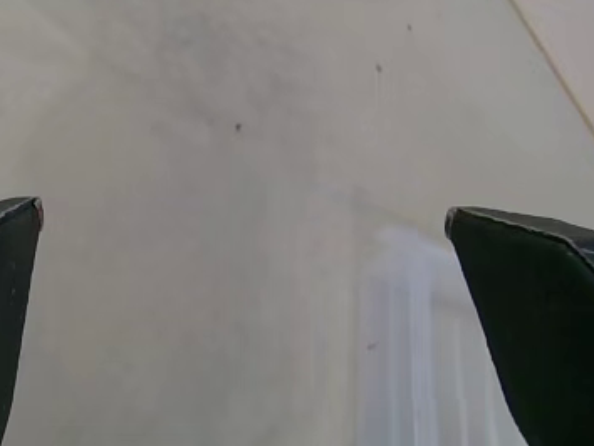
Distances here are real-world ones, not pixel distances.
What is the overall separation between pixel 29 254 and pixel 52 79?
13.2 cm

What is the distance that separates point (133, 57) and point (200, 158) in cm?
4.6

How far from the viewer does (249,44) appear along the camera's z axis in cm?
26.2

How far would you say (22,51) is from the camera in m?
0.208

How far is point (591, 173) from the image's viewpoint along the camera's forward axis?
0.330m

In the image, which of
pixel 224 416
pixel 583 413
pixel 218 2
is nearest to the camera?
pixel 583 413

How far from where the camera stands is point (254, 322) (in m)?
0.205

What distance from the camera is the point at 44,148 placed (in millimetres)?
196

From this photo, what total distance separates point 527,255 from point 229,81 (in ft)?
0.584

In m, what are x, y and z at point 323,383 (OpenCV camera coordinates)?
(0.007, 0.048, 0.208)

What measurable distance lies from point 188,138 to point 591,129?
0.218 meters

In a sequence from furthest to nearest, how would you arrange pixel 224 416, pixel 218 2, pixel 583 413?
pixel 218 2 > pixel 224 416 > pixel 583 413

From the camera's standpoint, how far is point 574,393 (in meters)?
0.081

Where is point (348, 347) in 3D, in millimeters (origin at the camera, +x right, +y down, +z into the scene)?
(15, 39, 218)

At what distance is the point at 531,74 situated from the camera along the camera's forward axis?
0.346 meters

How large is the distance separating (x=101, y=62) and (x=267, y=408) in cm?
12.6

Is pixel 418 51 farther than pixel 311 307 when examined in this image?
Yes

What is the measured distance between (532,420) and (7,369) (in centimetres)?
6.6

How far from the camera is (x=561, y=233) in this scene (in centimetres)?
8.4

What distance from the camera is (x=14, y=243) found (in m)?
0.086

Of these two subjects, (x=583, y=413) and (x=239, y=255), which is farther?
(x=239, y=255)

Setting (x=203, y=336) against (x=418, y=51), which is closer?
(x=203, y=336)

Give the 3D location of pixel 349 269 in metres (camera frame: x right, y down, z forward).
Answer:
(0.017, 0.015, 0.234)
